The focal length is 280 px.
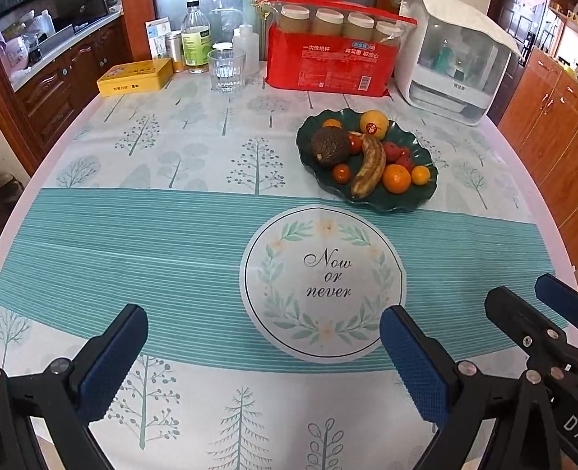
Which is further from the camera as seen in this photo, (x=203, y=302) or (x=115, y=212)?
(x=115, y=212)

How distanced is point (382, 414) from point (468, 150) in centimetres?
55.8

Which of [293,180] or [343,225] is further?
[293,180]

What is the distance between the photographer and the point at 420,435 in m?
0.223

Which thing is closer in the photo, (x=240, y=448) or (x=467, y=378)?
(x=467, y=378)

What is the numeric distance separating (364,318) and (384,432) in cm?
13.5

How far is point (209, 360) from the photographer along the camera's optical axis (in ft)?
0.838

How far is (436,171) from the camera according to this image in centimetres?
41.2

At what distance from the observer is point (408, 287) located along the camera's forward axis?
12.72 inches

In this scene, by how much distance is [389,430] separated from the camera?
0.227 m

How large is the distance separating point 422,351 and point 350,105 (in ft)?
1.870

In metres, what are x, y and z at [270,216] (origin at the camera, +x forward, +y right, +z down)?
(0.361, -0.025, -0.025)

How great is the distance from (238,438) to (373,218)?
0.319 meters

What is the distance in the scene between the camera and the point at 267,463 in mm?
202

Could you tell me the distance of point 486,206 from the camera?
0.425m

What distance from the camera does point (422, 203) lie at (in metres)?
0.405

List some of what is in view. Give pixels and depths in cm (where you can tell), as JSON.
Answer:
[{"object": "table", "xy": [190, 239], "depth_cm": 33.0}, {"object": "white cabinet", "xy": [454, 58], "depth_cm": 46.1}, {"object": "drinking glass", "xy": [226, 70]}, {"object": "yellow tin", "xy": [136, 76], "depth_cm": 49.6}]

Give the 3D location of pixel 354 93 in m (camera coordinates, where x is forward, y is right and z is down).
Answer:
(0.573, 0.158, -0.324)
